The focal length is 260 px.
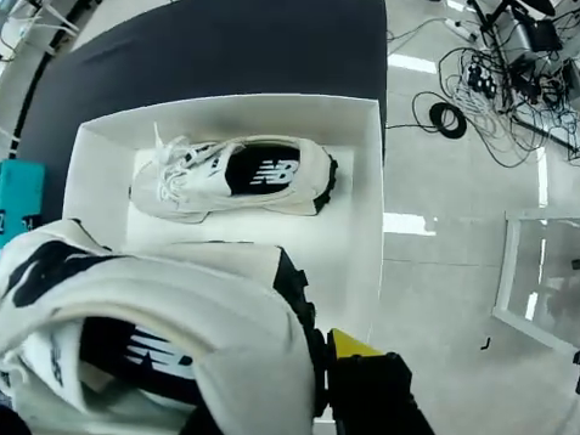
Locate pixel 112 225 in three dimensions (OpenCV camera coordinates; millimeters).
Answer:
(-288, 6, 343)

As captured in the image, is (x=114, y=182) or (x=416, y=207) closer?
(x=114, y=182)

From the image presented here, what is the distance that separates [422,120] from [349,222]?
3.395 ft

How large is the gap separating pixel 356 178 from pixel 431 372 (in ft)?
4.216

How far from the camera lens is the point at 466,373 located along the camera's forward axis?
977 mm

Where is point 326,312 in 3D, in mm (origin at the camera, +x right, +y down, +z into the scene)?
(49, 129, 328)

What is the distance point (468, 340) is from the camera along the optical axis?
989mm

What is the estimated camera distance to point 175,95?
384 mm

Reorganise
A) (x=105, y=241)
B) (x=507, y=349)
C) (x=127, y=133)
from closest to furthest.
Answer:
(x=127, y=133) → (x=105, y=241) → (x=507, y=349)

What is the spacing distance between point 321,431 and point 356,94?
1.617 meters

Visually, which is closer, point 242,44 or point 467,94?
point 242,44

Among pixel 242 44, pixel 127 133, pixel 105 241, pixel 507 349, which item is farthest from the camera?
pixel 507 349

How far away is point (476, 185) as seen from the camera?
3.313 feet

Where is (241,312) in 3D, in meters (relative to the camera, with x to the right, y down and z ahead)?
(-0.016, 0.031, 0.079)

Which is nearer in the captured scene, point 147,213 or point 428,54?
point 147,213

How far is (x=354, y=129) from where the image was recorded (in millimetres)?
267

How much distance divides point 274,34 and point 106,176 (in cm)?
36.0

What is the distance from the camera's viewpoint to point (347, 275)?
1.058ft

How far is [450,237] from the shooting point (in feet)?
3.375

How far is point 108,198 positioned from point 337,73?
1.320 feet

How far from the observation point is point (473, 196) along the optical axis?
1.011 meters

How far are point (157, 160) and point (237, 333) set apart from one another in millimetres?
280

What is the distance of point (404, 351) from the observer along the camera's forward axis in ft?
3.420
